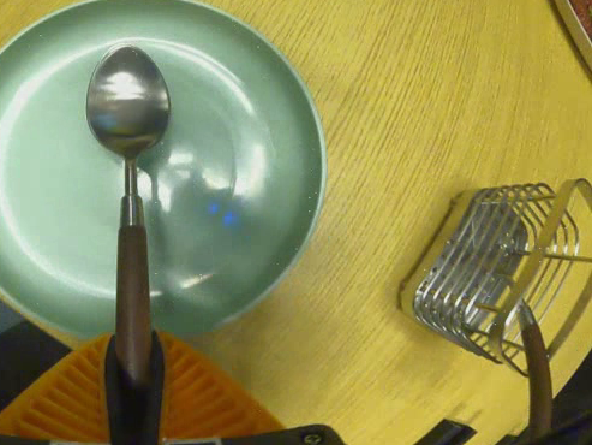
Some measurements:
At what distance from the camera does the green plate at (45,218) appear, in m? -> 0.192 meters.
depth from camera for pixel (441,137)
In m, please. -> 0.256 meters.
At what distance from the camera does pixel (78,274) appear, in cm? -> 19.9 centimeters.
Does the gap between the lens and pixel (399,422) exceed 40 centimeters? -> No.
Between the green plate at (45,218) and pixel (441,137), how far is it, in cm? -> 26.3 centimeters.
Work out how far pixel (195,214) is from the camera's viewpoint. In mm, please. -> 215 millimeters.
